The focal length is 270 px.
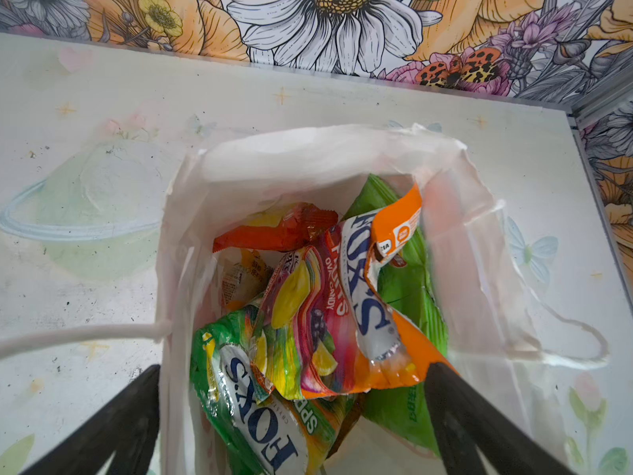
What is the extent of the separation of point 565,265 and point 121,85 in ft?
2.521

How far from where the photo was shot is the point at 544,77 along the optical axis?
0.544m

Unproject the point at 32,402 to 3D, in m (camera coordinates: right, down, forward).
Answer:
(-0.313, 0.170, 0.278)

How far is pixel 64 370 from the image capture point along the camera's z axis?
29.1 cm

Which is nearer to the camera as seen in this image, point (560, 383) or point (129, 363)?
point (129, 363)

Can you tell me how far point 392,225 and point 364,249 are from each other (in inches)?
0.80

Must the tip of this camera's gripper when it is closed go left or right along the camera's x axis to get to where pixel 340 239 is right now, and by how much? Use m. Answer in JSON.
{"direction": "right", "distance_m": 0.021}

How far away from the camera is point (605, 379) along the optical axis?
42.2 cm

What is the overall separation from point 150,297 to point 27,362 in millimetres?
139

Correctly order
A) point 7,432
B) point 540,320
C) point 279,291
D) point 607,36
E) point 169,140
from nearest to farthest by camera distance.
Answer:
point 279,291 → point 7,432 → point 169,140 → point 540,320 → point 607,36

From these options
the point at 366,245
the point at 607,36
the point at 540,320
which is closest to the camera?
the point at 366,245

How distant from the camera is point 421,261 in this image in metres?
0.184

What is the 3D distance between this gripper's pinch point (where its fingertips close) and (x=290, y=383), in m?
0.063

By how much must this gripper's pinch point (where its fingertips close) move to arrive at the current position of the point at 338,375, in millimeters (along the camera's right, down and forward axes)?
(17, 17, 41)

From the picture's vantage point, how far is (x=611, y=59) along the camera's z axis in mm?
511

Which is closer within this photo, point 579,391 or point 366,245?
point 366,245

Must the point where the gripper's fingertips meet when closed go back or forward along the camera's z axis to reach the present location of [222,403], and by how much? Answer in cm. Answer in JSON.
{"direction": "forward", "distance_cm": 6.8}

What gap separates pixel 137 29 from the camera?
0.414 meters

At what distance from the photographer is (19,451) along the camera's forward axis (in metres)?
0.266

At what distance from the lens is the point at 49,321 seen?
0.299 meters

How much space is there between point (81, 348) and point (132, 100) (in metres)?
0.337

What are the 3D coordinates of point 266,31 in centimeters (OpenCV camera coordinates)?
(-8.4, -32.0, 42.8)

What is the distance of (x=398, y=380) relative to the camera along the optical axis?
0.404ft

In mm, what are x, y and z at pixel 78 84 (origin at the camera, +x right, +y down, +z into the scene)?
(-370, -222, 383)

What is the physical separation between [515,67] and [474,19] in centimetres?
15.3

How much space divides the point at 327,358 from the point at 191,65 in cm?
49.2
